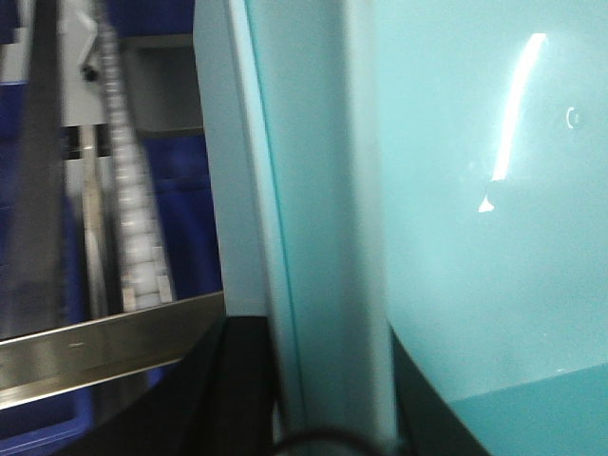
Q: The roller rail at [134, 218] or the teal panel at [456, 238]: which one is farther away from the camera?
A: The roller rail is the more distant one.
